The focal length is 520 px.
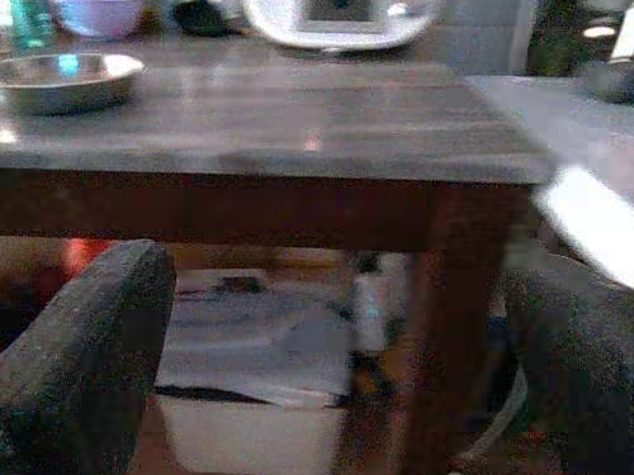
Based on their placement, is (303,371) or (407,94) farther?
(303,371)

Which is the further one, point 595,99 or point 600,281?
point 595,99

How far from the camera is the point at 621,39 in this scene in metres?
0.679

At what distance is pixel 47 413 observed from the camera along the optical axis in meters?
0.056

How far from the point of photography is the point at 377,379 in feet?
3.245

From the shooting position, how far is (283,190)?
1.268ft

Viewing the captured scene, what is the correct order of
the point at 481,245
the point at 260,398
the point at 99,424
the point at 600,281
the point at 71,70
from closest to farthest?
the point at 99,424 → the point at 600,281 → the point at 481,245 → the point at 71,70 → the point at 260,398

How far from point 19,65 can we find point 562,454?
0.573 meters

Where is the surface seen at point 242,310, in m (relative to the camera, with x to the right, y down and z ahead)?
(-0.135, 0.132, 0.921)

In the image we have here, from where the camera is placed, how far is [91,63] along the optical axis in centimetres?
51.1

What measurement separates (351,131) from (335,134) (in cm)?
1.6

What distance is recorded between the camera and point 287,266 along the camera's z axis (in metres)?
1.007

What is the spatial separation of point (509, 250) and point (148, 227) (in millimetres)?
291

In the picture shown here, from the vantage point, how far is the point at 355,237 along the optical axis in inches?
16.56

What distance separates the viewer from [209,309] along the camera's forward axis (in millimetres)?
926

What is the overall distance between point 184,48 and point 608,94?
55.9 cm

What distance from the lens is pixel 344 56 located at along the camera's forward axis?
0.722 m

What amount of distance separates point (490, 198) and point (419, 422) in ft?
0.852

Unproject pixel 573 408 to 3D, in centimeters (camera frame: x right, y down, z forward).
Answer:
(3.8, 2.6, 7.9)

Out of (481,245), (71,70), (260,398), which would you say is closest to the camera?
(481,245)

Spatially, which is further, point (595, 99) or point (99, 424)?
point (595, 99)

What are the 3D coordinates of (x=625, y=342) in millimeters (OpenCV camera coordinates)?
(41, 14, 71)

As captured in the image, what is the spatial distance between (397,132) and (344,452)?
779 millimetres
